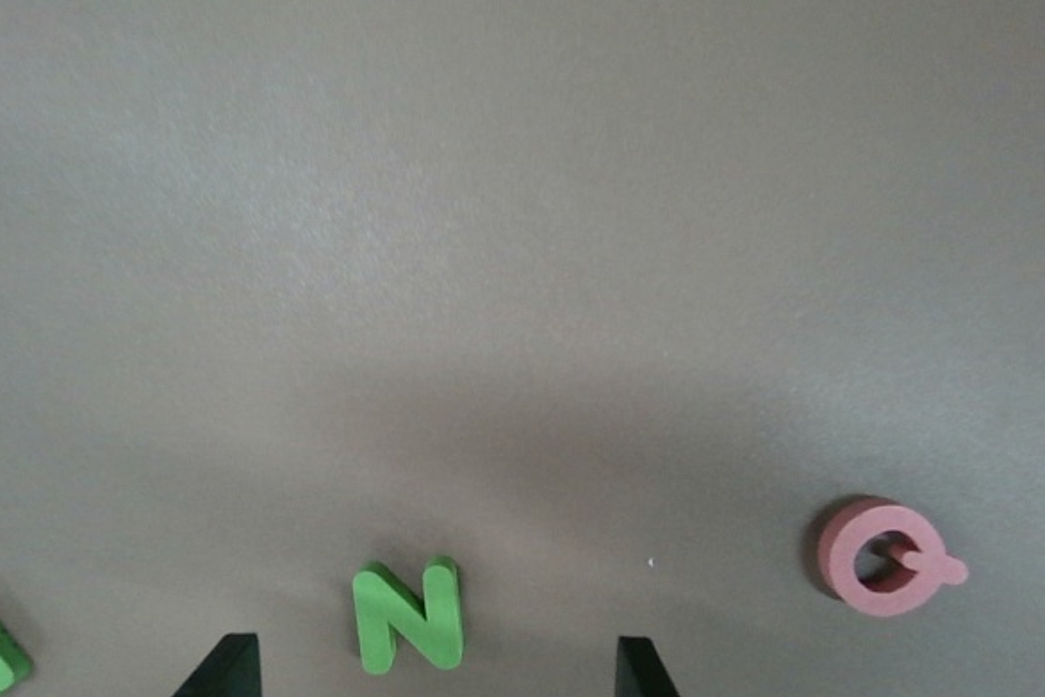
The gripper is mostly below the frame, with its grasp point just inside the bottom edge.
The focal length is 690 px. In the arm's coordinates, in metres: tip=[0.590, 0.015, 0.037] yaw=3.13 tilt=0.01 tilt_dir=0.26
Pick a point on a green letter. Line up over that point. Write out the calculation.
Green letter: pixel (389, 608)
Where the gripper would land: (445, 625)
Offset right in the image ~ -0.016 m
Offset up in the image ~ 0.006 m
Image right, in the arm's axes = (cos(yaw), sin(yaw)) = (cos(3.13), sin(3.13)) = (-1.000, 0.012)
Image up, in the arm's axes = (-sin(yaw), cos(yaw)) = (-0.012, -1.000)
Move = offset right * image right + offset up * image up = -0.016 * (-1.000, 0.012) + 0.006 * (-0.012, -1.000) = (0.016, -0.006) m
Target = tip + move = (0.590, 0.015) + (0.016, -0.006) = (0.606, 0.009) m
Distance to move = sqrt(0.016**2 + (-0.006)**2) = 0.017 m
Already lined up (within 0.02 m)? 0.017 < 0.02, so yes
